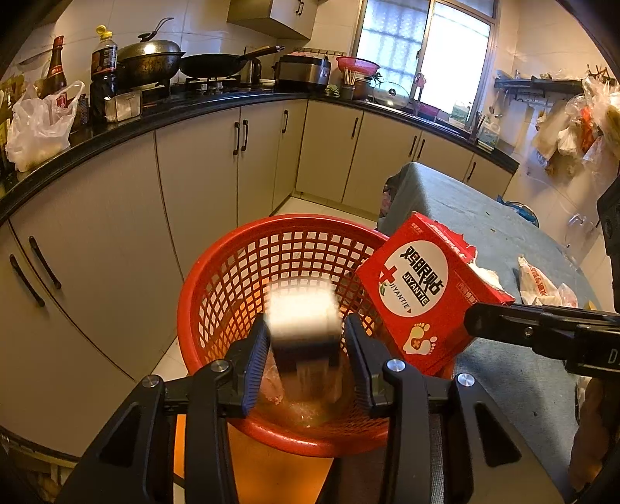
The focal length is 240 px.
the spot at pixel [286, 152]-the spot at pixel [299, 198] closer to camera: the spot at pixel [286, 152]
greater camera distance (the spot at pixel [342, 143], the spot at pixel [234, 173]): the spot at pixel [342, 143]
the spot at pixel [360, 111] camera range: 1.22 m
camera range to the spot at pixel [384, 252]: 0.18 m
camera-to-spot at pixel [381, 94] distance: 1.51 m
